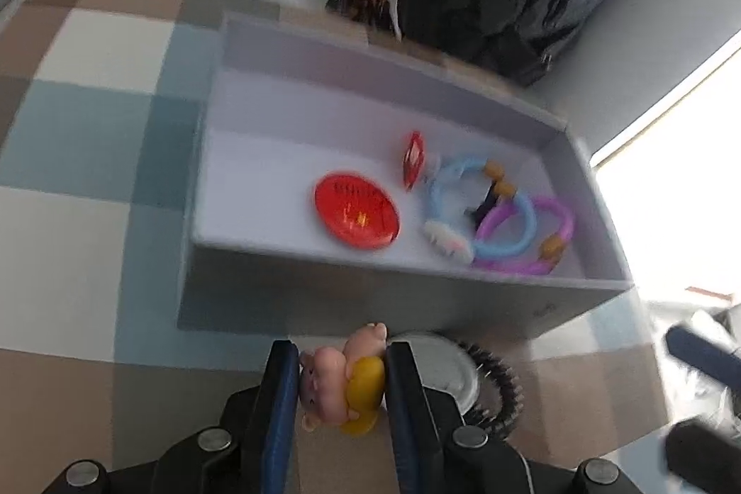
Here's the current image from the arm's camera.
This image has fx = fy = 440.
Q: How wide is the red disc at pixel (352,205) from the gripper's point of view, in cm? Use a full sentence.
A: Width-wise, the red disc at pixel (352,205) comes in at 4.2 centimetres.
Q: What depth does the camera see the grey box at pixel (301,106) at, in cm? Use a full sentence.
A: The camera is separated from the grey box at pixel (301,106) by 18.5 centimetres.
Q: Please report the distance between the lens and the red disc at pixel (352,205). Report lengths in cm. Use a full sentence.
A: The range from the camera to the red disc at pixel (352,205) is 19.4 centimetres.
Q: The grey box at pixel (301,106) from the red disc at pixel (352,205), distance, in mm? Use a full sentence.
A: Measured point to point, the grey box at pixel (301,106) and the red disc at pixel (352,205) are 50 millimetres apart.
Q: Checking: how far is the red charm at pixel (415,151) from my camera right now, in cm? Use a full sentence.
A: Relative to the camera, the red charm at pixel (415,151) sits at a depth of 20.6 centimetres.
